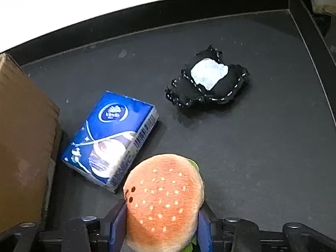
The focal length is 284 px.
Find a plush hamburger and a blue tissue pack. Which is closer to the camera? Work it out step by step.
Plush hamburger: pixel (163, 209), depth ≈ 12.0 cm
Blue tissue pack: pixel (111, 140), depth ≈ 20.0 cm
Comparison: 12.0 < 20.0
Closer to the camera: plush hamburger
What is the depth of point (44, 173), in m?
0.19
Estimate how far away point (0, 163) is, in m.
0.15
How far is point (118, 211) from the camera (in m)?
0.12
